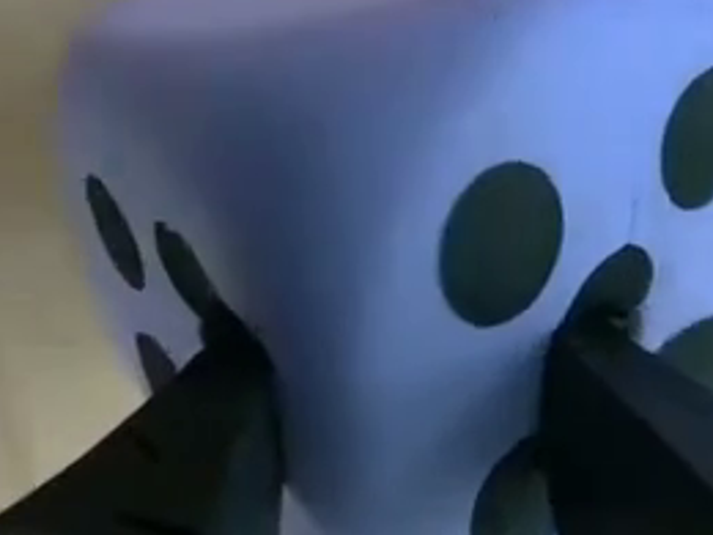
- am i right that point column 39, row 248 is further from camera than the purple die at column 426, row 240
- yes
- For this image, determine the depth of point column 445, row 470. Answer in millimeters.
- approx. 99 millimeters
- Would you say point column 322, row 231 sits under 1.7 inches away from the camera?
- no
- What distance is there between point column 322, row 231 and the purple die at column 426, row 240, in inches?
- approx. 0.4 inches
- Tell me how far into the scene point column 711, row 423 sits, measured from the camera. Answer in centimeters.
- approx. 7.7 centimeters
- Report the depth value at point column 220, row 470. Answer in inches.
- approx. 2.7 inches
